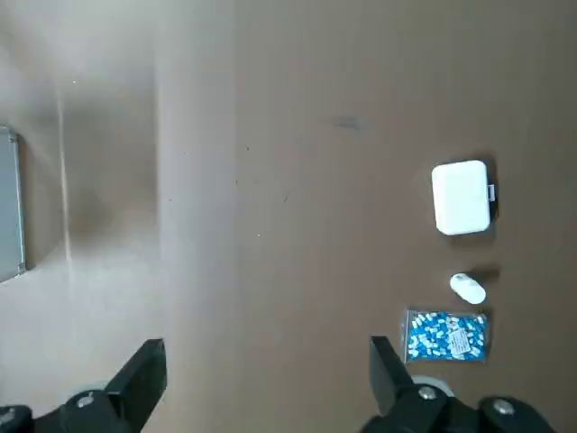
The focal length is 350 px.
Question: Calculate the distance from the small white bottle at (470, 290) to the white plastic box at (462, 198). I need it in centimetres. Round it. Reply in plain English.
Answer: The direct distance between the small white bottle at (470, 290) and the white plastic box at (462, 198) works out to 14 cm.

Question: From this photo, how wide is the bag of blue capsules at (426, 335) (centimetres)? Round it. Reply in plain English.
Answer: The width across the bag of blue capsules at (426, 335) works out to 8 cm.

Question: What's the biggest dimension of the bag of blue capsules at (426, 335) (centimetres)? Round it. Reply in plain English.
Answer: The object referred to as the bag of blue capsules at (426, 335) is roughly 14 cm long.

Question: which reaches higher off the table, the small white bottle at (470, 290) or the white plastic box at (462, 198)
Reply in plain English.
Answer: The one that's taller is the small white bottle.

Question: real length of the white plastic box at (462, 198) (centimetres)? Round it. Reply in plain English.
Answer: Measured along its longest side, the white plastic box at (462, 198) is about 11 cm.

